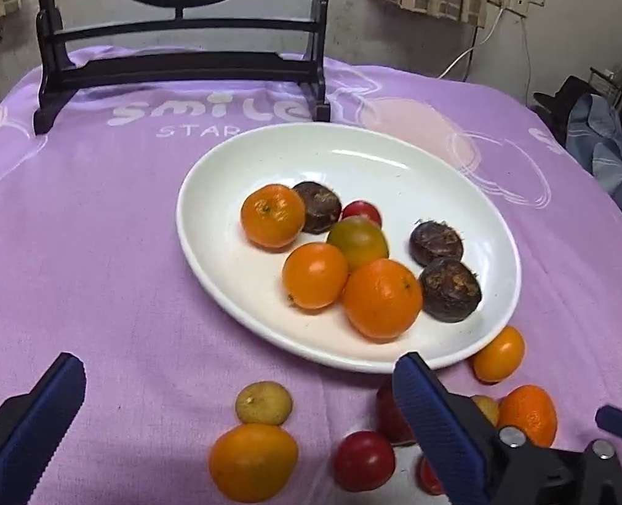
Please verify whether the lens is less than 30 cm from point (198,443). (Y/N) Y
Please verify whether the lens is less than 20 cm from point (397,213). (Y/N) N
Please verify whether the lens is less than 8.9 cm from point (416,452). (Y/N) N
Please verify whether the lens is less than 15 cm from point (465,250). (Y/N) N
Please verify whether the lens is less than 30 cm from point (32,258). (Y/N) Y
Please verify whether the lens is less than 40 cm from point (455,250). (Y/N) Y
